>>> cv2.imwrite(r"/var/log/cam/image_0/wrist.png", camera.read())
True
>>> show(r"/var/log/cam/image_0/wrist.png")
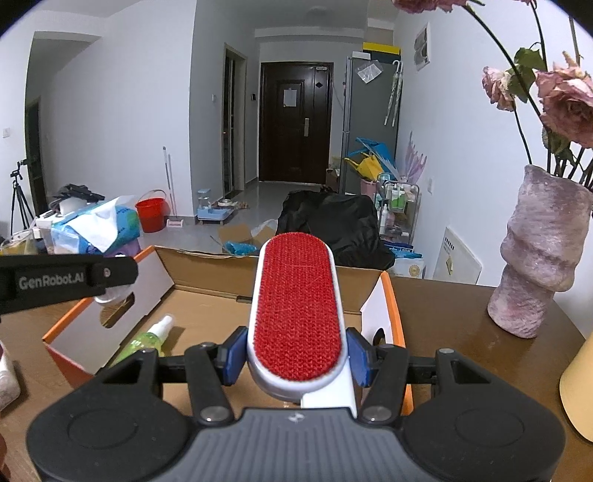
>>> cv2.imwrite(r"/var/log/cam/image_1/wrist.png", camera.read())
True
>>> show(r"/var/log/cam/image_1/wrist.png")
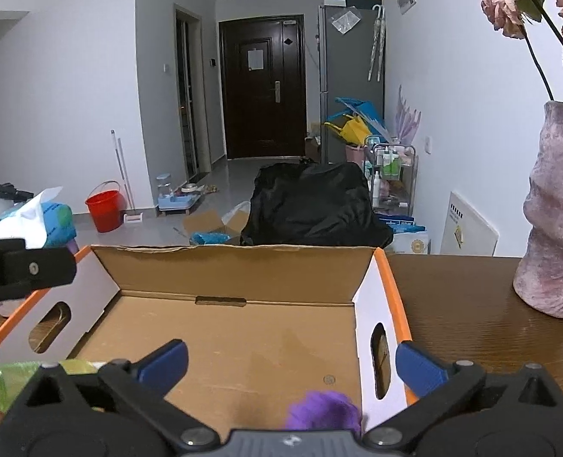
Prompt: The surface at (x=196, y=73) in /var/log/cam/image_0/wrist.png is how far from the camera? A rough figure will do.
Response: approx. 7 feet

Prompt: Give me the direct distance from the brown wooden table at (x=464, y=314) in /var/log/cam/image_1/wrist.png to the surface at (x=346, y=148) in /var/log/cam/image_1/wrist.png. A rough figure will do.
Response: approx. 8 feet

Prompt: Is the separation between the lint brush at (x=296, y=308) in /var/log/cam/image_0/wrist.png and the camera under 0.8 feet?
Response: yes

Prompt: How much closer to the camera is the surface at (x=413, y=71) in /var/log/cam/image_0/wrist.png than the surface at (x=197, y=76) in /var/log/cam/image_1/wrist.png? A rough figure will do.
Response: 6 feet

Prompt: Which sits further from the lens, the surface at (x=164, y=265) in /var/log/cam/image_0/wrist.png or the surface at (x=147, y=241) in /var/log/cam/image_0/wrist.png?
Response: the surface at (x=147, y=241) in /var/log/cam/image_0/wrist.png

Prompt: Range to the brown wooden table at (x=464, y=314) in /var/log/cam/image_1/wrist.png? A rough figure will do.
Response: approx. 1 foot

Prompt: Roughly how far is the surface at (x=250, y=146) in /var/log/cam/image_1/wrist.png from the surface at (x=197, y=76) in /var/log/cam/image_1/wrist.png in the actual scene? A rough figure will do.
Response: approx. 5 feet

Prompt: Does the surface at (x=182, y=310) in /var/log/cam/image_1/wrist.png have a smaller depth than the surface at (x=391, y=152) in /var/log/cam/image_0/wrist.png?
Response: yes

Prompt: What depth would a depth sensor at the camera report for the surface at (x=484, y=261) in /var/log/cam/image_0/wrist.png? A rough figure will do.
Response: approx. 3 feet

